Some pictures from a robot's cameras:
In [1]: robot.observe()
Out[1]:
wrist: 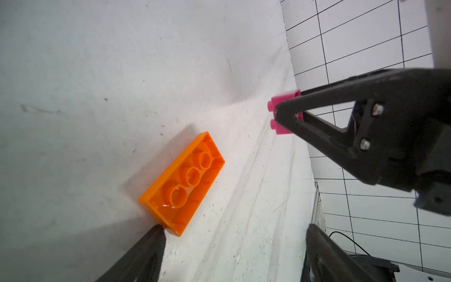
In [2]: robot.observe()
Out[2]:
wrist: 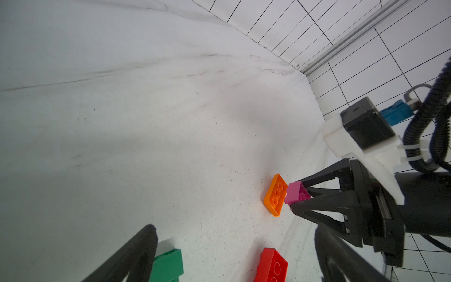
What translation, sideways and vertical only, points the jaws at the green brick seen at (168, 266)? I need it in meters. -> left 0.057 and down 0.064
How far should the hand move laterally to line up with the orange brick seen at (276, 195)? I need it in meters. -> right 0.072
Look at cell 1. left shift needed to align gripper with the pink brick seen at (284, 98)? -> no
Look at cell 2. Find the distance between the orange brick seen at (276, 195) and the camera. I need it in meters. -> 0.268
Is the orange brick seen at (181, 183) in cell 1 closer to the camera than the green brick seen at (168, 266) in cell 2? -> yes
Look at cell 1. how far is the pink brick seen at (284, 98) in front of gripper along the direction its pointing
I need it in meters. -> 0.077
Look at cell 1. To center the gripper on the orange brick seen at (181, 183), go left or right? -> left
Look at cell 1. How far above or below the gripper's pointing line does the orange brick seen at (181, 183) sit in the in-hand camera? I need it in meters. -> up 0.017
